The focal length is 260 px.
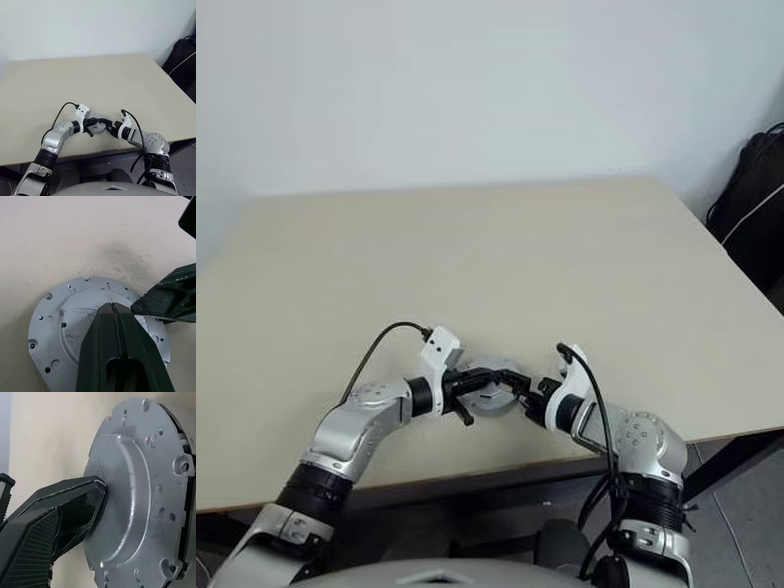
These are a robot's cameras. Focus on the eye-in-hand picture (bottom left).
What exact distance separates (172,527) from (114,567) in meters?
0.041

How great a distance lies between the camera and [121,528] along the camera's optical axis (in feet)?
0.340

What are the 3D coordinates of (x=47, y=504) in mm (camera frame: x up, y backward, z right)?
(-6, -113, -21)

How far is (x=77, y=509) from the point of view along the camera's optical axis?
0.116 meters

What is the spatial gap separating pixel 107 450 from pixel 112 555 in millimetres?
45

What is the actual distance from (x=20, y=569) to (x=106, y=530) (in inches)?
2.17

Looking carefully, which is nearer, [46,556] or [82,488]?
[46,556]

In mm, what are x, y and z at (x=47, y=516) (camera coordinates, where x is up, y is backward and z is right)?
(-8, -84, -16)

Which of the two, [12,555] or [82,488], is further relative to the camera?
[82,488]

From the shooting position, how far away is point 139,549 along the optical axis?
10.0 cm

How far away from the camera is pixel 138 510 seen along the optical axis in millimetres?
97

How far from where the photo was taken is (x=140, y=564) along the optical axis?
97mm

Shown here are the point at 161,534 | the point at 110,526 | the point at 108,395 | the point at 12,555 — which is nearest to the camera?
the point at 12,555

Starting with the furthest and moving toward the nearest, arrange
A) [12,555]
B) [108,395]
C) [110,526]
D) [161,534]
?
[108,395] → [110,526] → [161,534] → [12,555]

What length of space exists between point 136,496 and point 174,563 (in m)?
0.027

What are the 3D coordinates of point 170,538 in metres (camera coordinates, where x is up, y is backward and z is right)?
(-0.016, -0.085, 0.024)

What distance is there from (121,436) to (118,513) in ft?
0.106

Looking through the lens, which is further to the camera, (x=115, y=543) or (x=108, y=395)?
(x=108, y=395)

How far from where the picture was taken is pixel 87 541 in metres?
0.137

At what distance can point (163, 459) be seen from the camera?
8.7cm

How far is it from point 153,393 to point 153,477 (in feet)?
0.247

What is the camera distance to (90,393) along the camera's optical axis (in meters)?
0.226

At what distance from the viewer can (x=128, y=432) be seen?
0.371 ft
